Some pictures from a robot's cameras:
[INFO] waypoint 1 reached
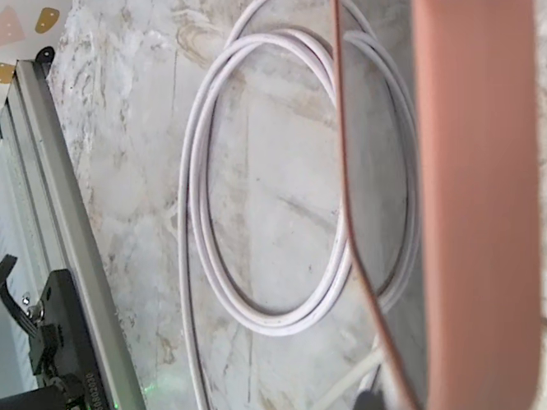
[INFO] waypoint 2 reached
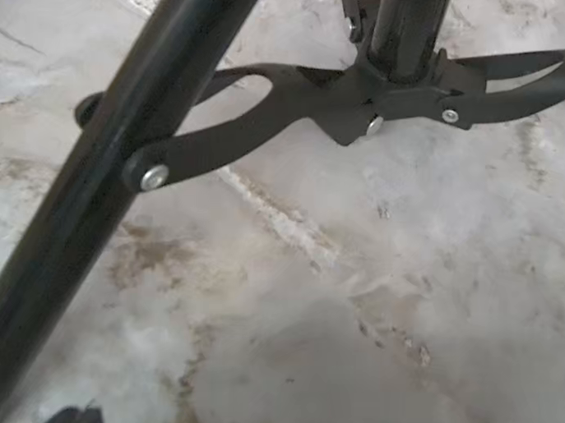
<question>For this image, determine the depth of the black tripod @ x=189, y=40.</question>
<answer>About 10.9 cm.</answer>
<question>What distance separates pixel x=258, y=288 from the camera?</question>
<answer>About 17.7 cm.</answer>
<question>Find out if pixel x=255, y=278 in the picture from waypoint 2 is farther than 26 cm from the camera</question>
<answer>Nope.</answer>
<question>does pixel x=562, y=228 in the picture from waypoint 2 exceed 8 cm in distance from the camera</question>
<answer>Yep.</answer>
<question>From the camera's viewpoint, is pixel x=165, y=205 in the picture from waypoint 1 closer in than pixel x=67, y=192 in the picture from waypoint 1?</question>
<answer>Yep.</answer>
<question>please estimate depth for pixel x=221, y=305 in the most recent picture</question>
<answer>About 17.5 cm.</answer>
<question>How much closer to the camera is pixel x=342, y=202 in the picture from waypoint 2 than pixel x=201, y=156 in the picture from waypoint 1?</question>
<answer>10.8 cm.</answer>
